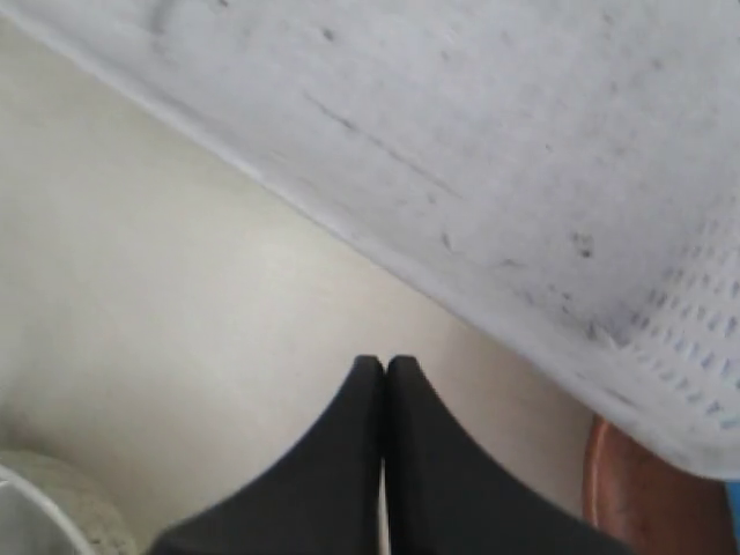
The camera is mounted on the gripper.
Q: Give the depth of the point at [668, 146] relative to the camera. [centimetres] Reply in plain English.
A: Looking through the camera, the point at [668, 146] is about 19.2 cm away.
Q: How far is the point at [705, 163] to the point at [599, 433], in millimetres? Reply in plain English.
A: The distance of the point at [705, 163] from the point at [599, 433] is about 95 mm.
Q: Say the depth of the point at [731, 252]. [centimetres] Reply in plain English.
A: From where the picture was taken, the point at [731, 252] is about 17.7 cm away.
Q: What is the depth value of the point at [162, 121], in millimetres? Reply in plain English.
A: The z-distance from the camera to the point at [162, 121] is 206 mm.
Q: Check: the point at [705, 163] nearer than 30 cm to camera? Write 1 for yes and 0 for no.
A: 1
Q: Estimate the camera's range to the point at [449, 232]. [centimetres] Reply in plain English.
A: Seen from the camera, the point at [449, 232] lies at a depth of 20.0 cm.
